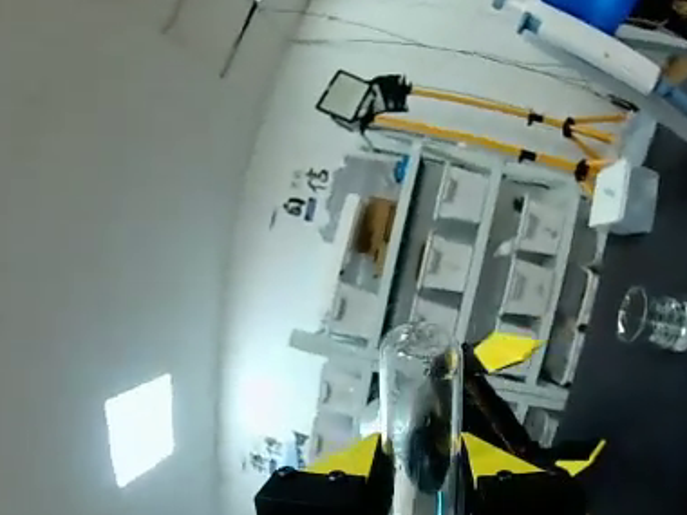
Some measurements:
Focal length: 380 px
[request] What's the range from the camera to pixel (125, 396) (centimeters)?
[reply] It's roughly 184.1 centimeters from the lens.
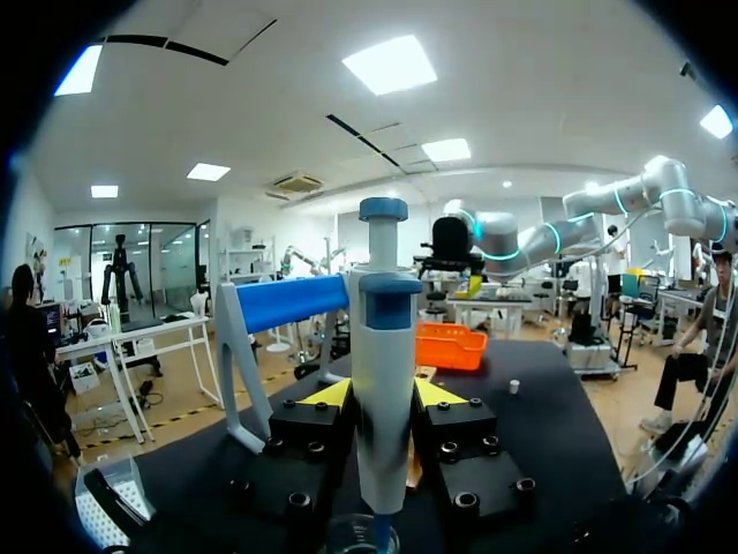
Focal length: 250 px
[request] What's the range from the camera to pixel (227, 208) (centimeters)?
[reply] It's roughly 405.1 centimeters from the lens.
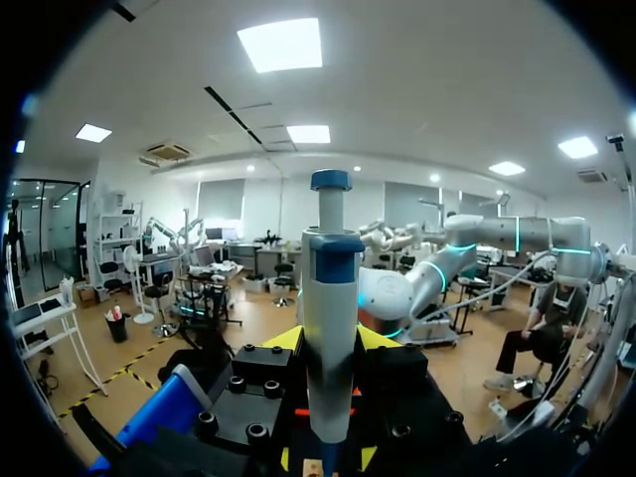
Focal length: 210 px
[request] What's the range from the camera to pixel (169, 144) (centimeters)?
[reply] It's roughly 248.4 centimeters from the lens.
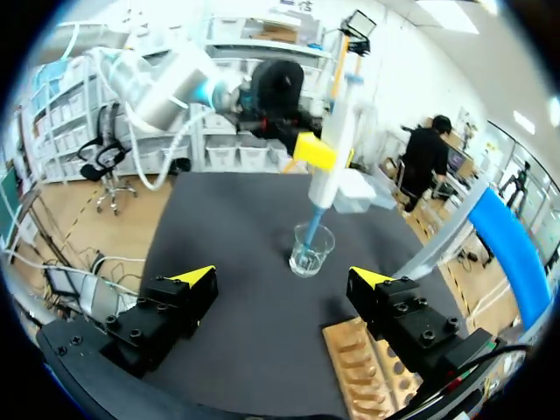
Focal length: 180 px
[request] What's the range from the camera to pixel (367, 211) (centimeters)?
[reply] It's roughly 49.7 centimeters from the lens.
